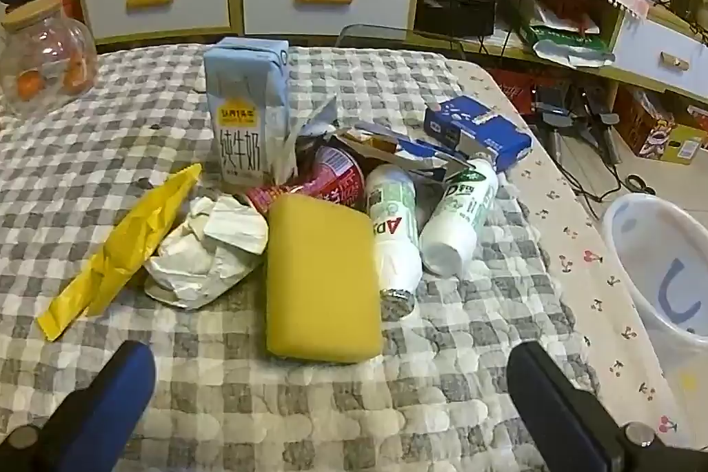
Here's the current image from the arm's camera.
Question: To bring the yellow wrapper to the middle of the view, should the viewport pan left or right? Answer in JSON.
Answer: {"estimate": "left"}

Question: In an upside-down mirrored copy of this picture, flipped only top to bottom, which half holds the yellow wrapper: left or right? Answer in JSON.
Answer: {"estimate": "left"}

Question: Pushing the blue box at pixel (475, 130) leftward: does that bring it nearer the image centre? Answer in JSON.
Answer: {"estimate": "yes"}

